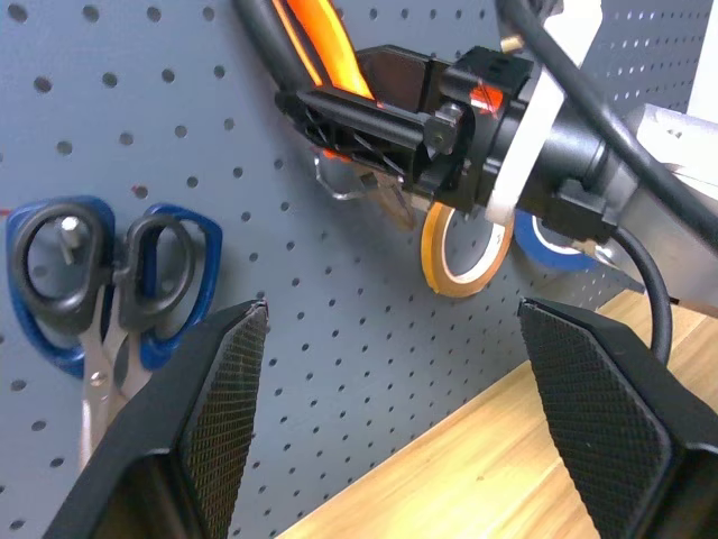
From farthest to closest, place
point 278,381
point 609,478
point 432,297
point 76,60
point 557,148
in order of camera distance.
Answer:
point 432,297 → point 278,381 → point 76,60 → point 557,148 → point 609,478

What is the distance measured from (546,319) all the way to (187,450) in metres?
0.075

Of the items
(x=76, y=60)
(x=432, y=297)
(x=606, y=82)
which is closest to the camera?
(x=76, y=60)

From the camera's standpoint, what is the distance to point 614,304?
1.837 feet

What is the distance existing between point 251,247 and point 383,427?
20.2 cm

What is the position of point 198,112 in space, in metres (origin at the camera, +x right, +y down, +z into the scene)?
(-0.076, -0.075, 0.207)

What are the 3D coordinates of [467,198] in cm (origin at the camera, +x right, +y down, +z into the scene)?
(4.0, -2.8, 16.5)

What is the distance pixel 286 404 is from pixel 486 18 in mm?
293

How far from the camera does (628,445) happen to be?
67 millimetres

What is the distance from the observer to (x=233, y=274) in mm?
241

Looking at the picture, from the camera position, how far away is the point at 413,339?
1.154 feet

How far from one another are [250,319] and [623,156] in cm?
9.7

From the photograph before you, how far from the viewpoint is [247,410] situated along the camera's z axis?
8.7 centimetres

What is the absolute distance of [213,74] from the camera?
0.676ft

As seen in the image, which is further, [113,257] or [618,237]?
[113,257]

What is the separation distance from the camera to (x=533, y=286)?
1.445ft

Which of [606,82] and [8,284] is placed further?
[606,82]

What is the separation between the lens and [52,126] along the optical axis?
17.7 cm

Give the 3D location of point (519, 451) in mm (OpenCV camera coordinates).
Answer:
(139, 156, 381)

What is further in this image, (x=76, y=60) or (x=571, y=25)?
(x=76, y=60)

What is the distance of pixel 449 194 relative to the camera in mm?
168

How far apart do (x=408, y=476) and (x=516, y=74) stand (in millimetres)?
318

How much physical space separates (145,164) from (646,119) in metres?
0.207
